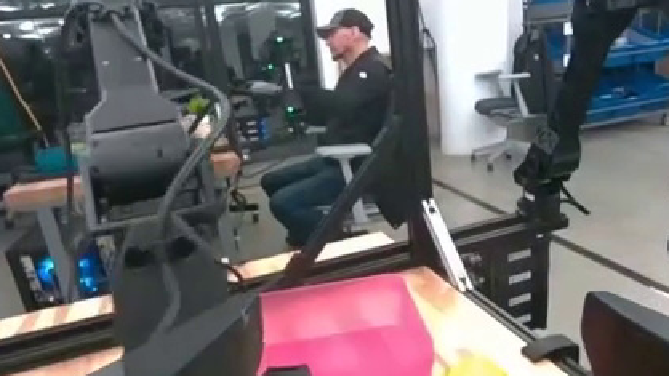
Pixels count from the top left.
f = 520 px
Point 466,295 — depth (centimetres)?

69.6 cm

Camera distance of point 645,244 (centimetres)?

263.6 cm

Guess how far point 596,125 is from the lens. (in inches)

200.0 in

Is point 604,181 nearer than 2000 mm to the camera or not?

nope

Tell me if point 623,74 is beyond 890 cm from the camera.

nope

